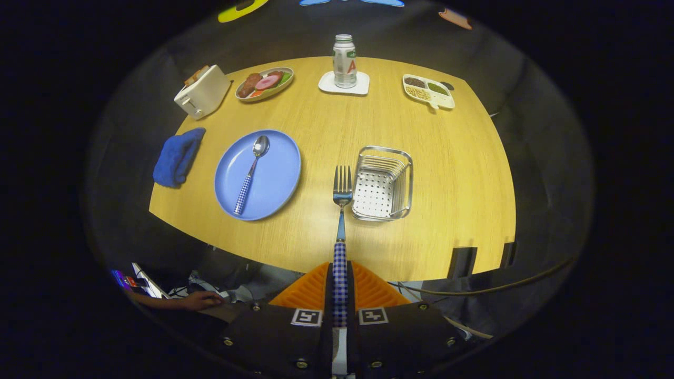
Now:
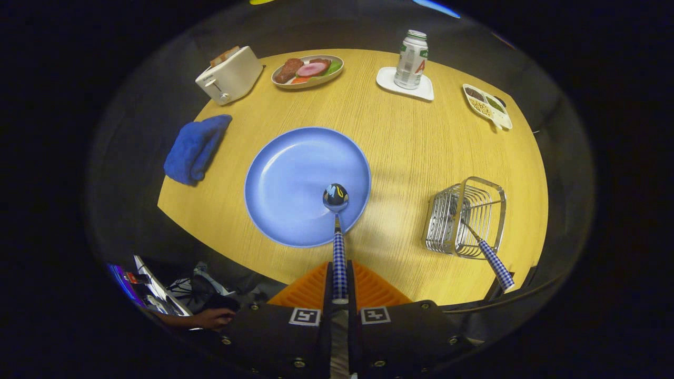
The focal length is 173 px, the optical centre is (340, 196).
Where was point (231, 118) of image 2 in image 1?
[205, 130]
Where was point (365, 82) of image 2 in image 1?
[310, 88]
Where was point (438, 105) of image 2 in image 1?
[373, 98]
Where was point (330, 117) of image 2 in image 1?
[278, 121]
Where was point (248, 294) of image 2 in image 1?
[236, 291]
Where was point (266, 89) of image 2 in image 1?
[232, 103]
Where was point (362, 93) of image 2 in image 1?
[305, 98]
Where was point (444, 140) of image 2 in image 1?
[374, 126]
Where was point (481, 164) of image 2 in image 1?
[414, 142]
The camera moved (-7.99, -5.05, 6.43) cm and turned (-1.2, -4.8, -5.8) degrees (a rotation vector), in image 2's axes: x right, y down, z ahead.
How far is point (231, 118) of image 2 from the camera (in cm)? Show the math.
Same point in image 1: (205, 130)
Lens distortion: too large to triangulate
Estimated depth ≈ 34.6 cm
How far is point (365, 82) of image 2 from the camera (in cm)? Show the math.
Same point in image 1: (310, 88)
Lens distortion: too large to triangulate
Estimated depth ≈ 33.6 cm
